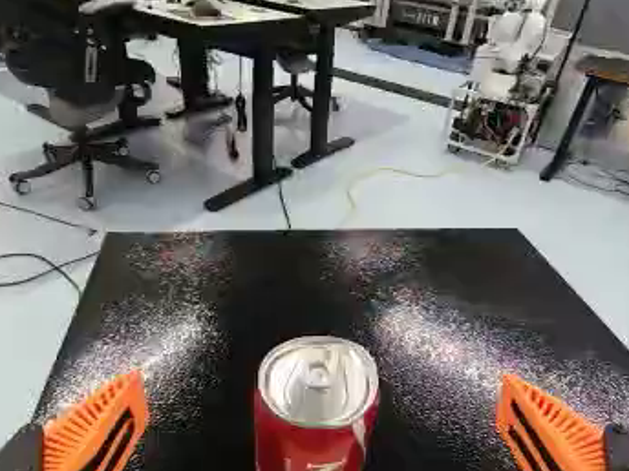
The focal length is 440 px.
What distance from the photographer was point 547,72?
2.845m

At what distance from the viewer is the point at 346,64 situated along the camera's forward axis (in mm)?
4865

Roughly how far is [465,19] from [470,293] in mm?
5934

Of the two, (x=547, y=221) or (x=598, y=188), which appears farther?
(x=598, y=188)

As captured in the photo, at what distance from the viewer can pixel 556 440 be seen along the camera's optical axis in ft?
0.418

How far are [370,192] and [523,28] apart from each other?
1.262 m

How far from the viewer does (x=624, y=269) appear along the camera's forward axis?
199.0cm

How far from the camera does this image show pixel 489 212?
2.346 metres

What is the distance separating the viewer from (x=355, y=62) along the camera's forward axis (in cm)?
498.9

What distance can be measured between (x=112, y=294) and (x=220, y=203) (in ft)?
5.863

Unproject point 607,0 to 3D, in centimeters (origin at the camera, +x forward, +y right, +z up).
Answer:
(279.1, 179.1, 141.9)

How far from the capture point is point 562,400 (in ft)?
1.036

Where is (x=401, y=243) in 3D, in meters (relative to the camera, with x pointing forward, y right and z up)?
(0.487, 0.097, -0.011)

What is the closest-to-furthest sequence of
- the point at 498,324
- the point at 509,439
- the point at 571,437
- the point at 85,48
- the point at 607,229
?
the point at 571,437
the point at 509,439
the point at 498,324
the point at 85,48
the point at 607,229

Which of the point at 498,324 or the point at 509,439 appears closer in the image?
the point at 509,439

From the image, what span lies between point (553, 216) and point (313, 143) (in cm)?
139.9

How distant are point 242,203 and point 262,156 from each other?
26.0cm

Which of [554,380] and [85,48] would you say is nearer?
[554,380]

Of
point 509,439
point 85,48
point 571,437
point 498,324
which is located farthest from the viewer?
point 85,48

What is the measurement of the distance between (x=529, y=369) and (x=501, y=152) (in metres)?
2.693

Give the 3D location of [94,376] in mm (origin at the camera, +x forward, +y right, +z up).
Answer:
(305, -157, -102)

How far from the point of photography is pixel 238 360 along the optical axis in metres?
0.329

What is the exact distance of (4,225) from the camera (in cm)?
183.7
